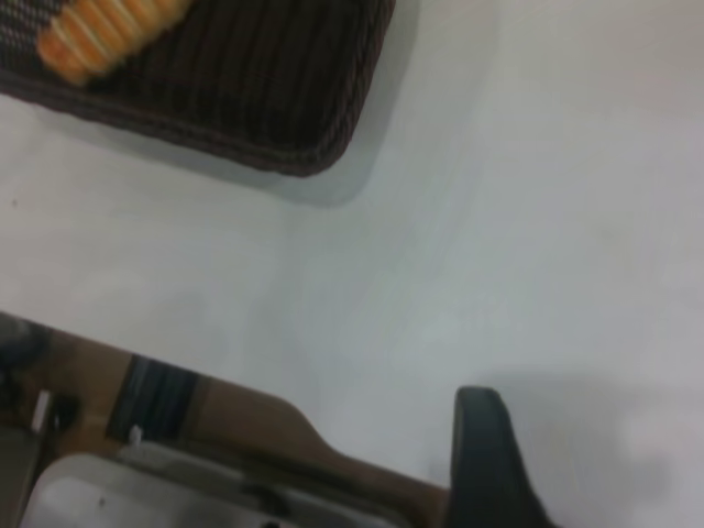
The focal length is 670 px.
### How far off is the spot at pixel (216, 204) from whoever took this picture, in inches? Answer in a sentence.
I'd estimate 21.7 inches.

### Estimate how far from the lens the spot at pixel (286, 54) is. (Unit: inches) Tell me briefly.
Around 21.4 inches.

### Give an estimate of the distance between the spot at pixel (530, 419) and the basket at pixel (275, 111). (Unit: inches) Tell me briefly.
About 12.1 inches.

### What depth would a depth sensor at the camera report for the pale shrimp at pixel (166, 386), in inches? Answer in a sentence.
The camera can't see the pale shrimp from here.

